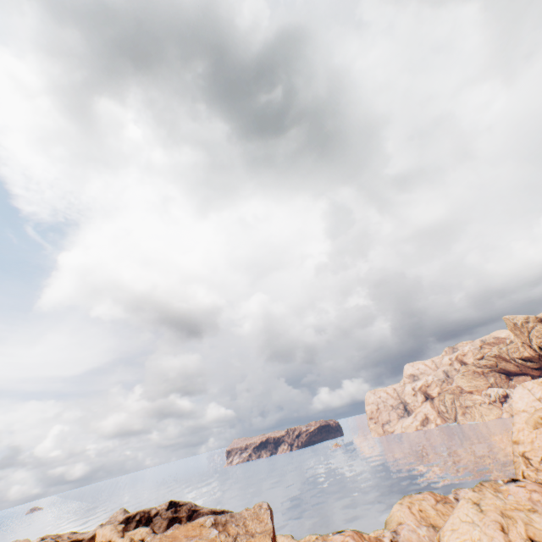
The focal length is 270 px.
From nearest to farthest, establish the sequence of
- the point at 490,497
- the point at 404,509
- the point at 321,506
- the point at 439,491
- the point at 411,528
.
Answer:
the point at 490,497 < the point at 411,528 < the point at 404,509 < the point at 439,491 < the point at 321,506

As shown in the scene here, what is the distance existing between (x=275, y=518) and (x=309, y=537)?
33.1m

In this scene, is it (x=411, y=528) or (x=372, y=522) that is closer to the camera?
(x=411, y=528)

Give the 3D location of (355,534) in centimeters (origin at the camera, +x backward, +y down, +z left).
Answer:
(-2673, 2602, -831)

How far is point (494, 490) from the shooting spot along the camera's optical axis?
22.0 meters

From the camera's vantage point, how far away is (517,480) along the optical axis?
22.6 meters

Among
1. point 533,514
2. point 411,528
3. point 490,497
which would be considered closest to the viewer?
point 533,514

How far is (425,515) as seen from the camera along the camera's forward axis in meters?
39.3

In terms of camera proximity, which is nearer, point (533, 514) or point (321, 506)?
point (533, 514)

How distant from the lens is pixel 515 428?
65.4 m

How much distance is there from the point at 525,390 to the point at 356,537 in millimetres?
67942

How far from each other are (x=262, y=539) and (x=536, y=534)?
51.6m

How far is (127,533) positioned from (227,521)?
1129 inches

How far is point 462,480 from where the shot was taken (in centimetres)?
7244

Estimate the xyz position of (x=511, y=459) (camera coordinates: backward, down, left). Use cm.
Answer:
(-7919, 5506, -7040)

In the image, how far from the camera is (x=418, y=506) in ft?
134

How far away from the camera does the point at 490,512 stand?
2017 cm

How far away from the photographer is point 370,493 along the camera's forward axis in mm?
79625

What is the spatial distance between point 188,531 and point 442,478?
71893 mm

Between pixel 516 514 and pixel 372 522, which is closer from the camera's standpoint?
pixel 516 514

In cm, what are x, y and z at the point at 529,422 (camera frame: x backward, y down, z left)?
(-6288, 3507, -6003)

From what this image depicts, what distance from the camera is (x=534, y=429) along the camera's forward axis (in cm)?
6222

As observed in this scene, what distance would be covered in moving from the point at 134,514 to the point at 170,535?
156 feet
